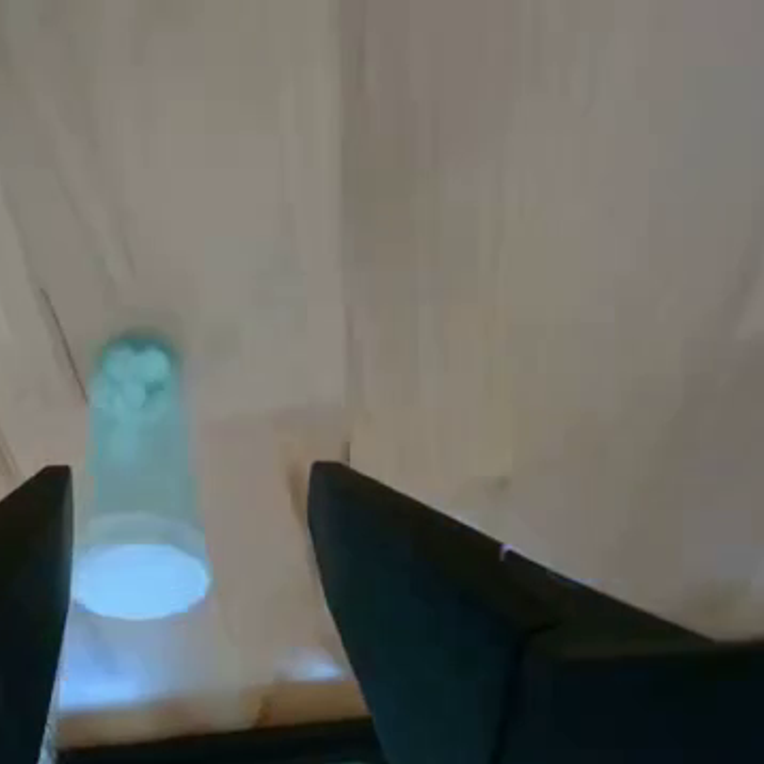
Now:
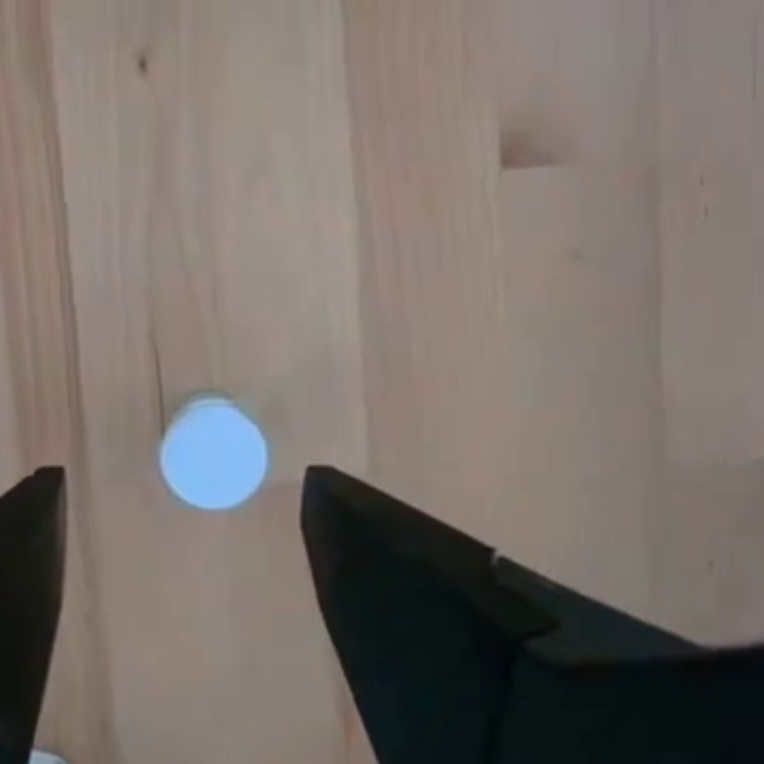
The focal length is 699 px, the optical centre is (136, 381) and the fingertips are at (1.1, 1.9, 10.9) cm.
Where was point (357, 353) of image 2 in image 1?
[333, 269]
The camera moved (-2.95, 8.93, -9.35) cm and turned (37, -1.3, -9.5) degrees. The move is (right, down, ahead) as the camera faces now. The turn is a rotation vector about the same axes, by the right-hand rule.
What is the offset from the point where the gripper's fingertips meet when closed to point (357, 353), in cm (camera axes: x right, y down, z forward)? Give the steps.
Same point in image 1: (333, 269)
Lens distortion: small
Corrected for the turn = (333, 269) rotated by (-37, 1.3, 9.5) degrees = (355, 794)
Disparity in y = 794 - 353 = 441 px
Pixels from centre = 794 - 381 = 413 px
Depth = (focal length * move down - pixels from centre * move ahead) / disparity = (699 * 8.93 - 413 * (-9.35)) / 441 = (6242.07 - (-3861.55)) / 441 = 10103.62 / 441 = 22.9 cm
Right of the camera = (x - centre x) * depth / focal length = (357 - 136) * 22.9 / 699 = 7.2 cm
Down from the camera = (y - centre y) * depth / focal length = (353 - 381) * 22.9 / 699 = -0.9 cm
Offset = (right, down, depth) - fingertips = (7.2, -0.9, 22.9) - (1.1, 1.9, 10.9) = (6.1, -2.8, 12.0) cm
Would the fingertips close on that exact spot? no
